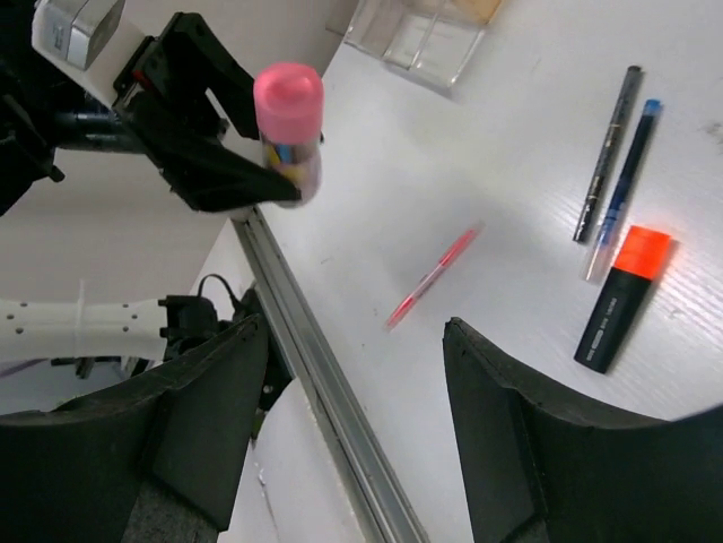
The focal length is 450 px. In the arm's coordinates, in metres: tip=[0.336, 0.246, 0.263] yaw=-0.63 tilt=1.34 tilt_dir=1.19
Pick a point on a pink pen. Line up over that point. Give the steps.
Pink pen: pixel (465, 240)
Going straight down, the gripper lands at: (618, 382)
Gap right in the image ≈ -0.113 m
Gap up in the image ≈ 0.143 m
Image right, in the arm's axes = (cos(yaw), sin(yaw)) = (cos(-0.63), sin(-0.63)) = (0.808, -0.589)
Image up, in the arm's axes = (-sin(yaw), cos(yaw)) = (0.589, 0.808)
Move = gap right * image right + gap up * image up = -0.113 * (0.808, -0.589) + 0.143 * (0.589, 0.808) = (-0.007, 0.182) m
New position = tip + move = (0.336, 0.246) + (-0.007, 0.182) = (0.329, 0.428) m
Length of the move = sqrt((-0.007)^2 + 0.182^2) = 0.182 m
Already lined up (within 0.02 m)? 0.182 >= 0.02, so no
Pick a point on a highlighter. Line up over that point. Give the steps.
Highlighter: pixel (638, 265)
Going straight down, the gripper lands at: (618, 382)
Gap right in the image ≈ 0.032 m
Gap up in the image ≈ 0.074 m
Image right, in the arm's axes = (cos(yaw), sin(yaw)) = (cos(-0.63), sin(-0.63)) = (0.808, -0.589)
Image up, in the arm's axes = (-sin(yaw), cos(yaw)) = (0.589, 0.808)
Move = gap right * image right + gap up * image up = 0.032 * (0.808, -0.589) + 0.074 * (0.589, 0.808) = (0.069, 0.041) m
New position = tip + move = (0.336, 0.246) + (0.069, 0.041) = (0.405, 0.287) m
Length of the move = sqrt(0.069^2 + 0.041^2) = 0.080 m
Already lined up (within 0.02 m)? 0.080 >= 0.02, so no
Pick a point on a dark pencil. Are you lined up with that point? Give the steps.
Dark pencil: pixel (630, 84)
Going straight down, the gripper lands at: (618, 382)
Gap right in the image ≈ 0.053 m
Gap up in the image ≈ 0.219 m
Image right, in the arm's axes = (cos(yaw), sin(yaw)) = (cos(-0.63), sin(-0.63)) = (0.808, -0.589)
Image up, in the arm's axes = (-sin(yaw), cos(yaw)) = (0.589, 0.808)
Move = gap right * image right + gap up * image up = 0.053 * (0.808, -0.589) + 0.219 * (0.589, 0.808) = (0.172, 0.146) m
New position = tip + move = (0.336, 0.246) + (0.172, 0.146) = (0.508, 0.392) m
Length of the move = sqrt(0.172^2 + 0.146^2) = 0.226 m
Lined up (within 0.02 m)? 0.226 >= 0.02, so no
